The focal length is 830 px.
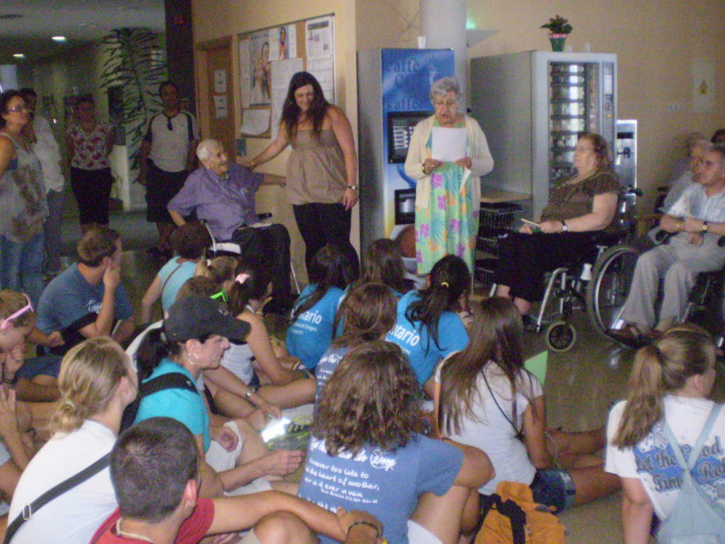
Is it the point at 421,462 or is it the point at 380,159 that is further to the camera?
the point at 380,159

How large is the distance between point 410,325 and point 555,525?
1.22 m

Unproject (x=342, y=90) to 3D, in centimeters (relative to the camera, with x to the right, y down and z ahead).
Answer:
(-15, -136, 621)

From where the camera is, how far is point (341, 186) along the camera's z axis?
5842mm

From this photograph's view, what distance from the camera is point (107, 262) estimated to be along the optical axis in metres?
3.84

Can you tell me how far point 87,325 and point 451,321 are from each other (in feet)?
5.53

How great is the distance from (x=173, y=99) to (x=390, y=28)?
7.67 feet

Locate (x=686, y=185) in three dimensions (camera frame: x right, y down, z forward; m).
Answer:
(2.58, -0.69, 6.65)

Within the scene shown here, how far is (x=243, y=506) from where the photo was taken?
6.97 ft

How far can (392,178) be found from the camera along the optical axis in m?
6.11

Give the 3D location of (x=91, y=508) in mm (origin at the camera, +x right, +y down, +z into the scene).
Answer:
(-635, 552, 1929)

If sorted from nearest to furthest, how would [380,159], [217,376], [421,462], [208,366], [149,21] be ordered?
[421,462], [208,366], [217,376], [380,159], [149,21]

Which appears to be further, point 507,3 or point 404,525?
point 507,3

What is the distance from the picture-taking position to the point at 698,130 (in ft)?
28.1

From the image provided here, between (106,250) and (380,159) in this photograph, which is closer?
(106,250)

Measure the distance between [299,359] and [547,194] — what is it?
3291 mm

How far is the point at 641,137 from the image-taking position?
26.9 feet

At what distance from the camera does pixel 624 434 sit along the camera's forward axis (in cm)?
238

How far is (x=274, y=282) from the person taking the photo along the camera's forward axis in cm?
585

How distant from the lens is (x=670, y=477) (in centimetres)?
235

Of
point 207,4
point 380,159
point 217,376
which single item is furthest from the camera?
point 207,4

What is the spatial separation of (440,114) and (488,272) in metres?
1.16

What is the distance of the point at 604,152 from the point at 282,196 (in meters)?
2.79
